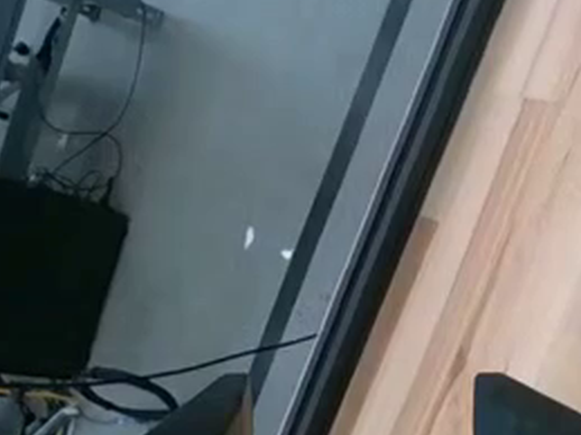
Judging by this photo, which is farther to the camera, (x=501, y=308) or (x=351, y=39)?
(x=351, y=39)

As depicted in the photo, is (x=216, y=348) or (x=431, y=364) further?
(x=216, y=348)

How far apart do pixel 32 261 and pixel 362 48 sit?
49.16 inches

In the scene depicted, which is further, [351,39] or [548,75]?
[351,39]

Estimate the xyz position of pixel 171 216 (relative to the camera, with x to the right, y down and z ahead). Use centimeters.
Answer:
(-37.8, 0.0, 233.3)

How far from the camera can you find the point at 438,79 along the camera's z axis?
422 millimetres

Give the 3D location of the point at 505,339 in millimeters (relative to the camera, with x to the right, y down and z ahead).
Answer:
(108, 61, 358)

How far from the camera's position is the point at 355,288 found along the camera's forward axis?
1.396 ft

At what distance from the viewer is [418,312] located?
0.405 metres

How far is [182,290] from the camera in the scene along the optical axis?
2172 millimetres

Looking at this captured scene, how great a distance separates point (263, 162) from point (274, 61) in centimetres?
30.4

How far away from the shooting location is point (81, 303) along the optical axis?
2.434 metres

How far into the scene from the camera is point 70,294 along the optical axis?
2.411 m

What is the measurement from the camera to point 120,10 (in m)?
2.676

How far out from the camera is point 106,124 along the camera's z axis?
9.331 ft

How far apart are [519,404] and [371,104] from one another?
1712mm

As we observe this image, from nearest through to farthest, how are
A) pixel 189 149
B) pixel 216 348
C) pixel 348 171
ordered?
pixel 348 171 < pixel 216 348 < pixel 189 149

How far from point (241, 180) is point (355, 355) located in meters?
1.687

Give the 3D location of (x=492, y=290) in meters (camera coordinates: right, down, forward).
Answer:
(0.105, 0.038, 0.373)

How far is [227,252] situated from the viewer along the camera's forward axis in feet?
6.736

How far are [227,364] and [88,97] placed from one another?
5.090 ft

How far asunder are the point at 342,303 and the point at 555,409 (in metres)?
0.342

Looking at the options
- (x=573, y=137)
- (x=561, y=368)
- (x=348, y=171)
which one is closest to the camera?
(x=561, y=368)
